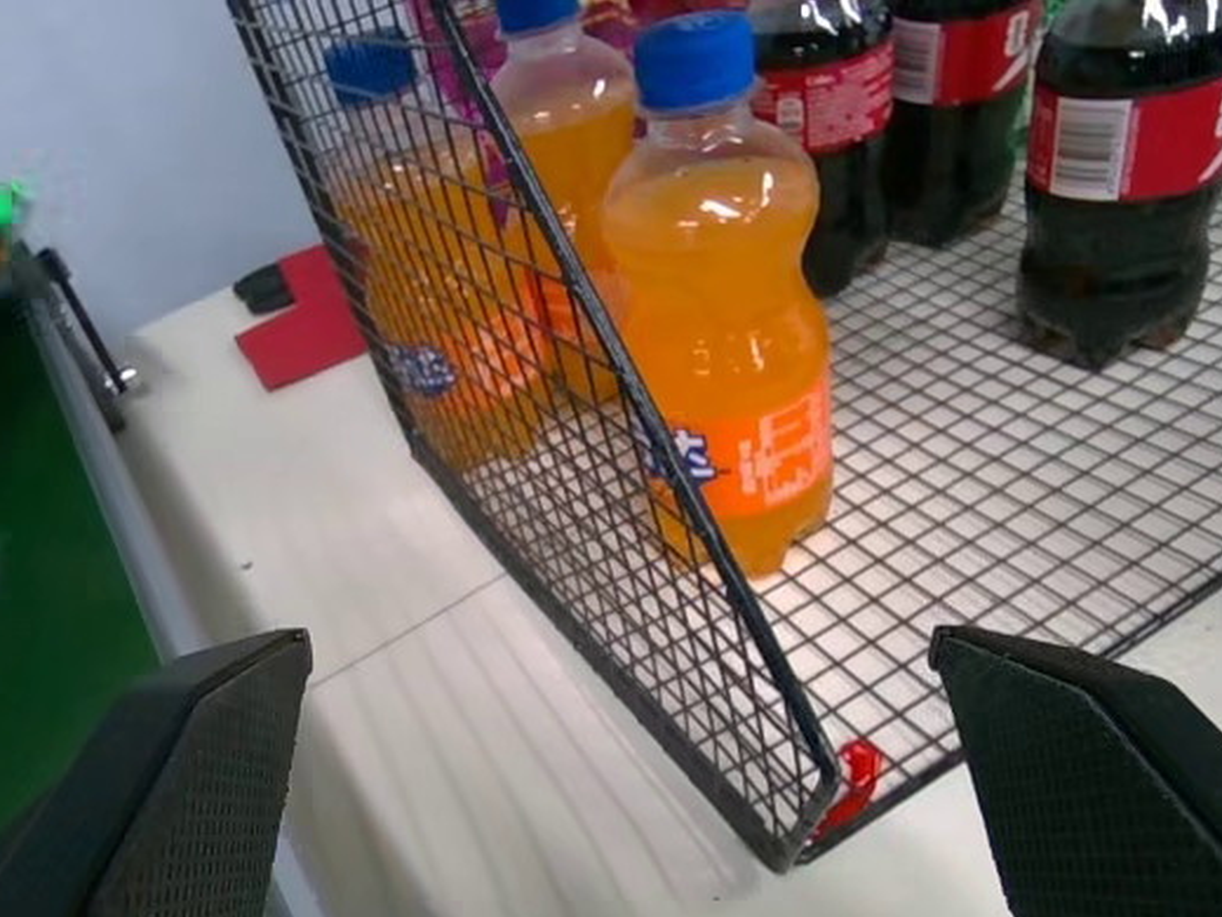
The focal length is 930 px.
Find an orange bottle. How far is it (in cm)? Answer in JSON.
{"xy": [713, 198], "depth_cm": 22.4}
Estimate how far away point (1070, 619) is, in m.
0.26
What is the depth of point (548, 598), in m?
0.32
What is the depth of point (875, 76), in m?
0.35
